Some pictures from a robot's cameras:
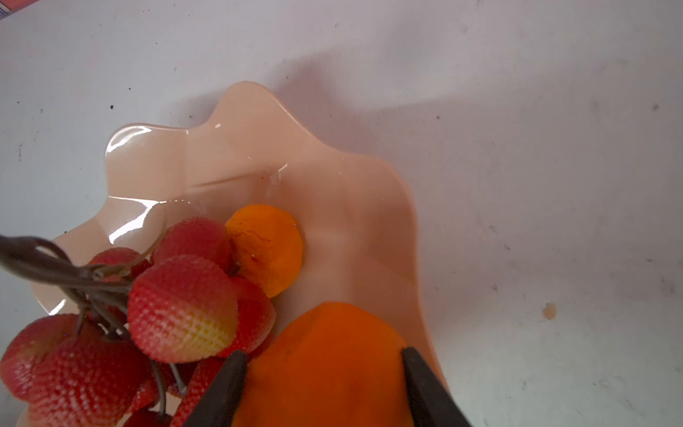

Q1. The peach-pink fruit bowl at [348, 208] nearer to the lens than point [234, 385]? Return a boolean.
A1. False

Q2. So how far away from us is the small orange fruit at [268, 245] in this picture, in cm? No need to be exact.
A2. Roughly 16 centimetres from the viewpoint.

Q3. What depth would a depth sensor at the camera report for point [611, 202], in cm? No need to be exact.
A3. Close to 17 centimetres.

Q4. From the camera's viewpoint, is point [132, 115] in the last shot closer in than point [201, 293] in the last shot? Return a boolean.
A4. False

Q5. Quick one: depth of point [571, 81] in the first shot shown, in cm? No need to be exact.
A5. It's about 18 centimetres away.

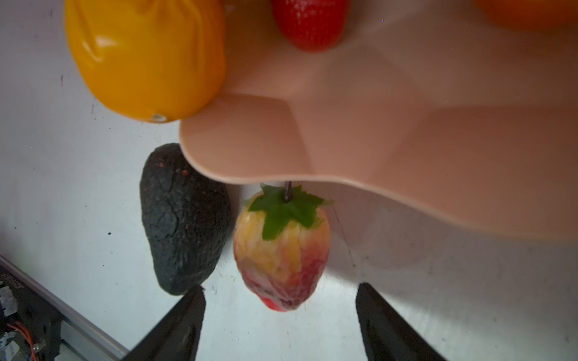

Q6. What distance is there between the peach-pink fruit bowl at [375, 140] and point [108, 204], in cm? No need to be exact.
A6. Roughly 24 centimetres in a straight line.

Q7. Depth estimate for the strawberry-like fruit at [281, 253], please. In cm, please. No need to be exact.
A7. It's about 9 centimetres away.

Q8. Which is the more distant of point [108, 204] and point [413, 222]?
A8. Farther: point [108, 204]

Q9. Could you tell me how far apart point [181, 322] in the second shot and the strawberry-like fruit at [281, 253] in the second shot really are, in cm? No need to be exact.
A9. That's roughly 4 centimetres.

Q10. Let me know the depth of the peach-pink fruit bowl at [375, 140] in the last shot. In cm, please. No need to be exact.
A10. Somewhere near 8 centimetres.

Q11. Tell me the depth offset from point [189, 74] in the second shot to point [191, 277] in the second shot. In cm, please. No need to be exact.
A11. Around 6 centimetres deeper.

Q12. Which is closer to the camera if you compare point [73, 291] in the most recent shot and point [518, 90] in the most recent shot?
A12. I'd say point [518, 90] in the most recent shot.

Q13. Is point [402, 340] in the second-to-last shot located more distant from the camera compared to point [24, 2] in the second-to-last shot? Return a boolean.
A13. False

